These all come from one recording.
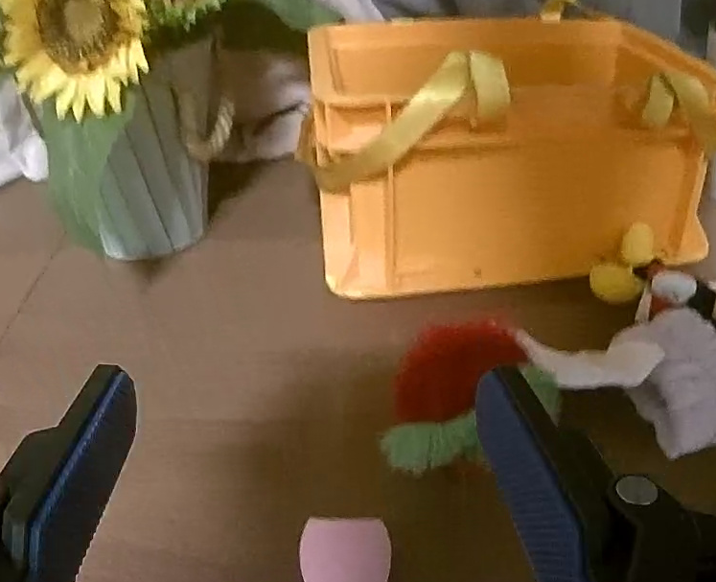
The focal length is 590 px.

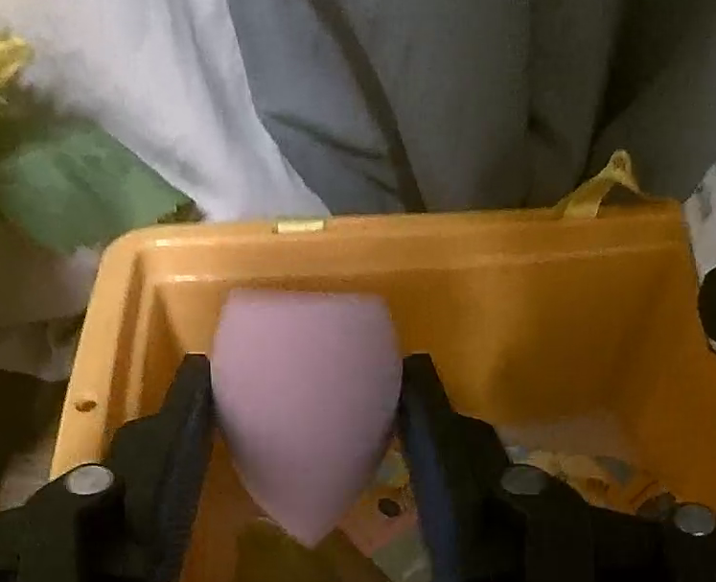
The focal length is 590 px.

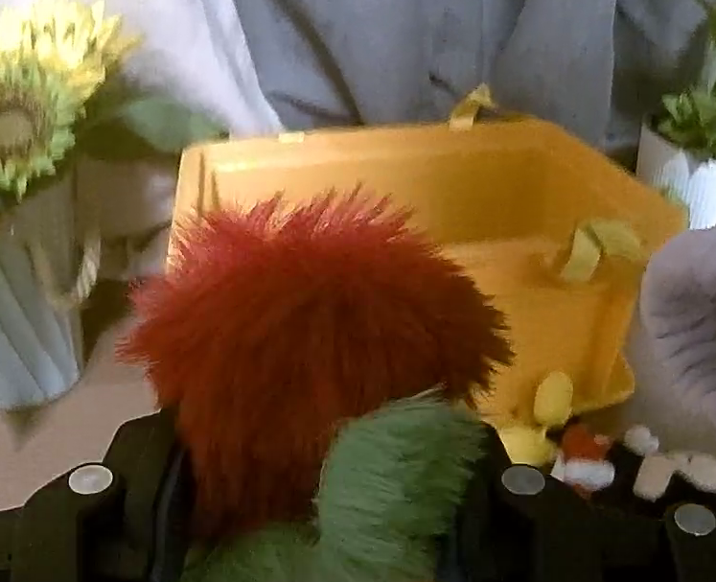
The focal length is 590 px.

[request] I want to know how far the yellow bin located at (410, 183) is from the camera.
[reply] 440 millimetres
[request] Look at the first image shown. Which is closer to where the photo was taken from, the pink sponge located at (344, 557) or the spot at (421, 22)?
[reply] The pink sponge located at (344, 557)
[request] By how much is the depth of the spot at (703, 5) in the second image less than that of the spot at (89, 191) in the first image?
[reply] 71 millimetres
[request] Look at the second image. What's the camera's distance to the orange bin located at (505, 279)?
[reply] 260 millimetres
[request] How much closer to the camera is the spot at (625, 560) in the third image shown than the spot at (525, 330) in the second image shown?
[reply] 211 millimetres
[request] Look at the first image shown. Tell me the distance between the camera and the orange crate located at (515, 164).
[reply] 338 millimetres
